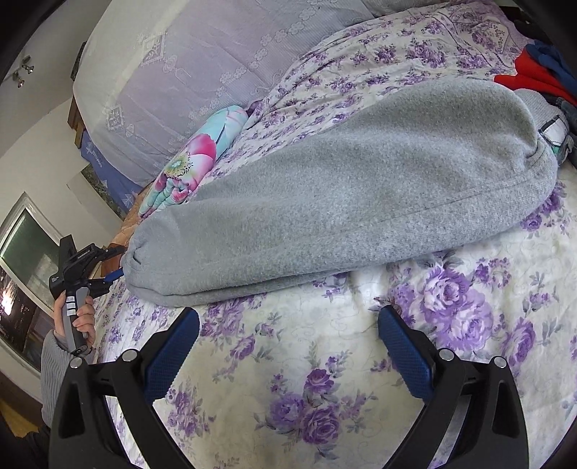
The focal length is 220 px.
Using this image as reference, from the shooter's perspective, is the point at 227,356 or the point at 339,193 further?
the point at 339,193

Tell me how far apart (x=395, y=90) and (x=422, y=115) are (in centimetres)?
22.7

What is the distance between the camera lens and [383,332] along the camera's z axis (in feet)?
0.308

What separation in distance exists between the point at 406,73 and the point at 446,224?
1.416 feet

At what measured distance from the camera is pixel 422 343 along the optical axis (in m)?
0.069

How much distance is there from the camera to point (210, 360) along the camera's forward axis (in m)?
0.143

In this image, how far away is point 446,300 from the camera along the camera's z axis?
0.084 metres

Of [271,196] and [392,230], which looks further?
[271,196]

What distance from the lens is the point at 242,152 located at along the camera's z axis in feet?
1.735

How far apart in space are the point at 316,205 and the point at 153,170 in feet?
4.131

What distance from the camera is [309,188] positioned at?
18.9 centimetres

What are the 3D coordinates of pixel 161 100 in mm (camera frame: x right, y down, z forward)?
(-565, -639, 692)

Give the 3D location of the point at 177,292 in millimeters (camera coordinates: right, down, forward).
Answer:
(-123, 51, 217)

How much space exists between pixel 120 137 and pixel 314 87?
41.65 inches

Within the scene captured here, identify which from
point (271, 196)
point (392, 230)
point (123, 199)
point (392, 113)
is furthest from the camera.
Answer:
point (123, 199)

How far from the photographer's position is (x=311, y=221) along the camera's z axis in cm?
15.5

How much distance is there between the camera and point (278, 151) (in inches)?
9.44

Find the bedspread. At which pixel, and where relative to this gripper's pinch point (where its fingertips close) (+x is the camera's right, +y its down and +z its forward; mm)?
[361,361], offset (34, 20, -35)
